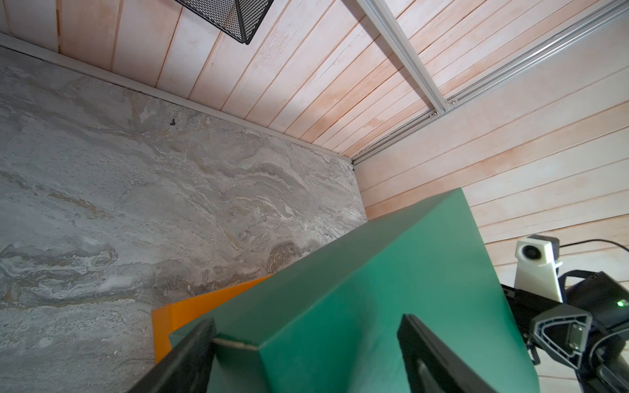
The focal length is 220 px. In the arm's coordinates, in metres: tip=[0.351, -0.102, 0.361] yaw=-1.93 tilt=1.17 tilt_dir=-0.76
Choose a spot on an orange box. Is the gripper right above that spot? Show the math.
Orange box: pixel (175, 314)
Where the gripper would land: (309, 325)
Error right in the picture ≈ 0.003 m
Error up in the picture ≈ 0.020 m
Picture right, in the arm's axes = (cos(yaw), sin(yaw)) = (cos(-1.93), sin(-1.93)) = (-0.352, -0.936)
Picture up, in the arm's axes = (-sin(yaw), cos(yaw)) = (0.936, -0.352)
Move = error right * picture right + error up * picture up = 0.003 * (-0.352, -0.936) + 0.020 * (0.936, -0.352) = (0.018, -0.010) m
Goal = tip + move = (0.351, -0.102) + (0.018, -0.010) = (0.369, -0.112) m
Distance to move = sqrt(0.018^2 + (-0.010)^2) = 0.021 m
Lined up (within 0.02 m)? 0.021 >= 0.02, so no
